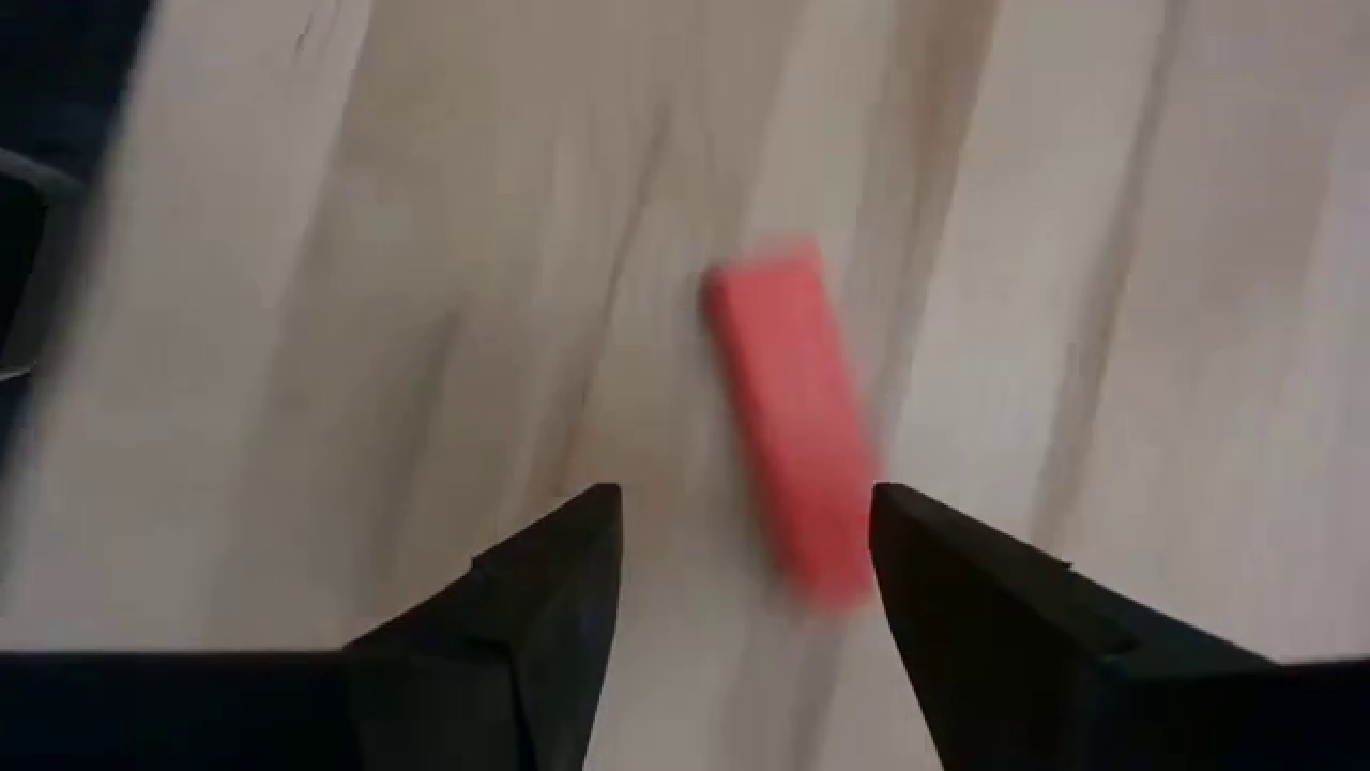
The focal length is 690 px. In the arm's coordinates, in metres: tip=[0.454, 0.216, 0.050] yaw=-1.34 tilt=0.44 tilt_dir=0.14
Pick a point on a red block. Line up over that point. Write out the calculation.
Red block: pixel (793, 412)
Spot straight below the gripper: (723, 484)
Error right in the picture: about 0.014 m
Error up in the picture: about 0.016 m
Picture right, in the arm's axes = (cos(yaw), sin(yaw)) = (cos(-1.34), sin(-1.34)) = (0.229, -0.973)
Picture up, in the arm's axes = (-sin(yaw), cos(yaw)) = (0.973, 0.229)
Move = error right * picture right + error up * picture up = 0.014 * (0.229, -0.973) + 0.016 * (0.973, 0.229) = (0.019, -0.010) m
Goal = tip + move = (0.454, 0.216) + (0.019, -0.010) = (0.473, 0.206) m
Distance to move = sqrt(0.019^2 + (-0.010)^2) = 0.021 m
Lined up before moving (within 0.02 m)? 0.021 >= 0.02, so no
